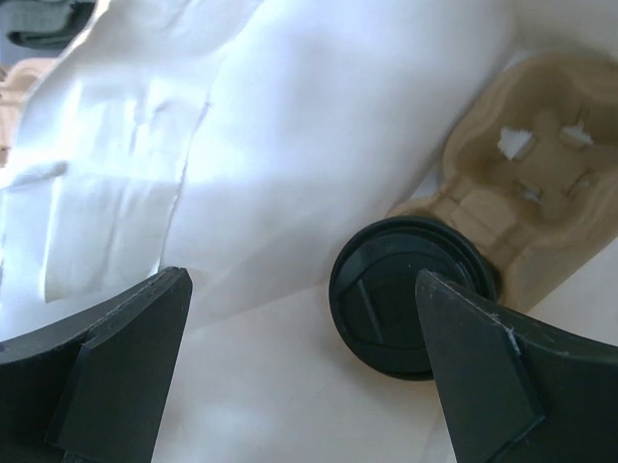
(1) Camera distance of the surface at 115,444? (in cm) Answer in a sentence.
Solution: Looking through the camera, the surface at 115,444 is about 9.3 centimeters away.
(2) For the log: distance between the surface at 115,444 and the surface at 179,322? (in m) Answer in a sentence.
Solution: Measured in 3D, the distance from the surface at 115,444 to the surface at 179,322 is 0.049 meters.
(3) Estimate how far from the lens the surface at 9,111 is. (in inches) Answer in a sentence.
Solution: The distance from the camera to the surface at 9,111 is 12.2 inches.
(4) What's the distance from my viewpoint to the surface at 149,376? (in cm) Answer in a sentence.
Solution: The z-distance from the camera to the surface at 149,376 is 11.2 centimeters.
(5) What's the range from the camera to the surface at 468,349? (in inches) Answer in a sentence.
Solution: The distance from the camera to the surface at 468,349 is 4.1 inches.
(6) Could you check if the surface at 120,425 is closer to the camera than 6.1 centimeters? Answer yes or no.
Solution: no
